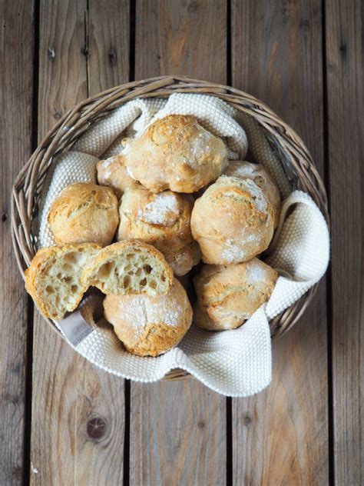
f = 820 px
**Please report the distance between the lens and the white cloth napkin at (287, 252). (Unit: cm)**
86.7 centimetres

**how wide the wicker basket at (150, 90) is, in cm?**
31.3 centimetres

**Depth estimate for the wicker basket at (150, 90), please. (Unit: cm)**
86.2 centimetres

